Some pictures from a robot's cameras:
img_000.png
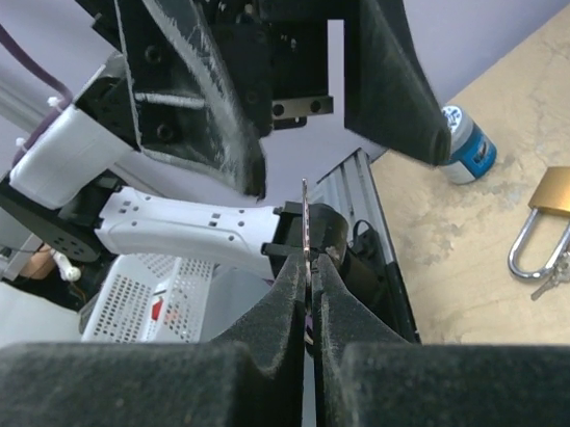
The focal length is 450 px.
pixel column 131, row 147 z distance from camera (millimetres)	363
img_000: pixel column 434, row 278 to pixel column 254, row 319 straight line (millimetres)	419
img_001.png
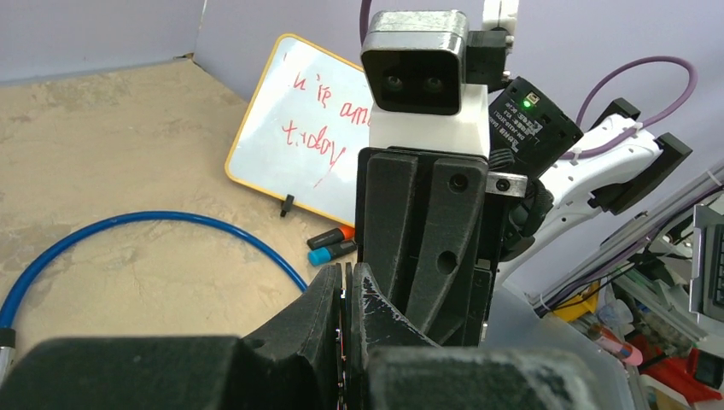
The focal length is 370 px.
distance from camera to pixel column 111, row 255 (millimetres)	459
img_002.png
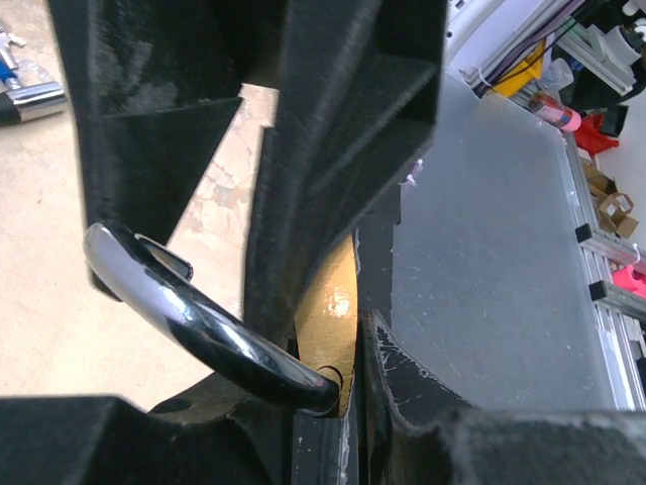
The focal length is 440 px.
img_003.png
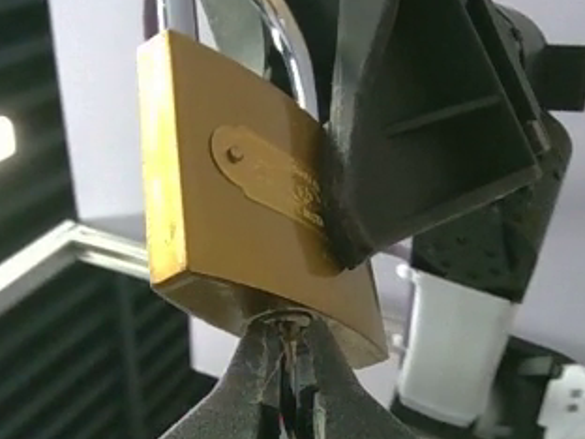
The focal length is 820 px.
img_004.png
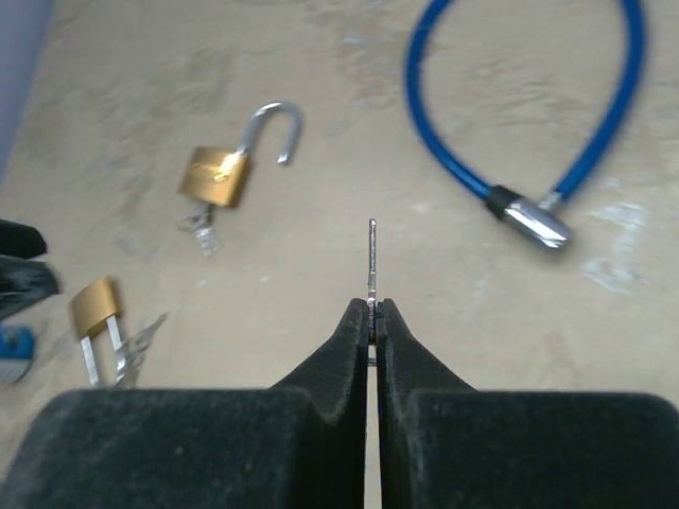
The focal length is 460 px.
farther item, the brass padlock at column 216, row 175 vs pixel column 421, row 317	brass padlock at column 216, row 175
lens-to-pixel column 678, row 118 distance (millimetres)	277
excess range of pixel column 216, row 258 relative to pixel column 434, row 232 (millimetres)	100
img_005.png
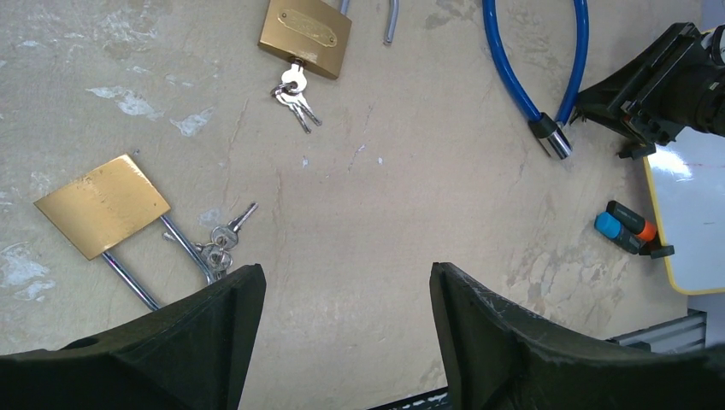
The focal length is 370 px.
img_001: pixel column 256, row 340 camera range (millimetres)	73
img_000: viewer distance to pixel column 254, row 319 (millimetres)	92
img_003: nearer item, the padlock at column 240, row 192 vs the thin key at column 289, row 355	thin key
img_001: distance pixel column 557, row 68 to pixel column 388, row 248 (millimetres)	649
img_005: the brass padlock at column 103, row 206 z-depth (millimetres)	226
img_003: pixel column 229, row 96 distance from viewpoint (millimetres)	158
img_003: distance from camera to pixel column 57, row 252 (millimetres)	1011
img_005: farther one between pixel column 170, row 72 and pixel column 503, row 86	pixel column 503, row 86
